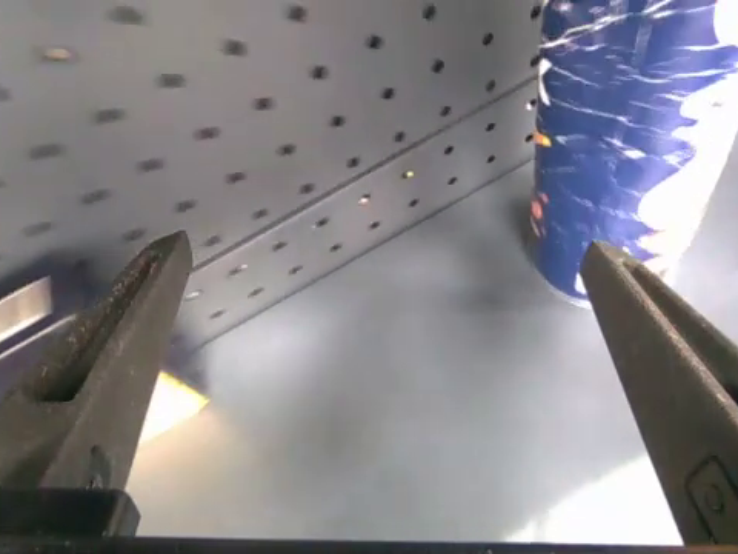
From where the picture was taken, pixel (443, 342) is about 25.5 centimeters away.
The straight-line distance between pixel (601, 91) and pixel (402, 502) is 17.7 centimeters.
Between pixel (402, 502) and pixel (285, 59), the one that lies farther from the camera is pixel (402, 502).
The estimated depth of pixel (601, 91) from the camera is 14.5 centimeters.
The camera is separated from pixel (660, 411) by 9.3 centimeters.
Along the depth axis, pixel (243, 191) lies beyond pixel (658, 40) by 10.0 centimeters.
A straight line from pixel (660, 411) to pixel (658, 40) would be 9.0 centimeters long.
